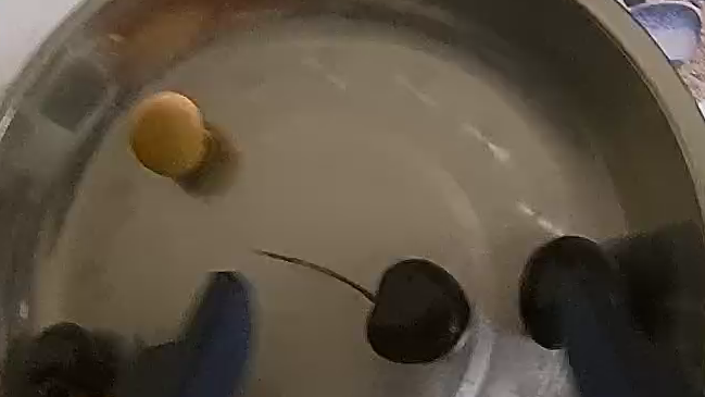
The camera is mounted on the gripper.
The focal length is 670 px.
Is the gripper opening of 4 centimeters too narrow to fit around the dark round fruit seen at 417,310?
no
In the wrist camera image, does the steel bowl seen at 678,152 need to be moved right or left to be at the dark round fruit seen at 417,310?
left
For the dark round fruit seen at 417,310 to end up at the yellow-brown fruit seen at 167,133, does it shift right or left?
left
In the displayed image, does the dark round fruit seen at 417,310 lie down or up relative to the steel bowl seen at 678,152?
down
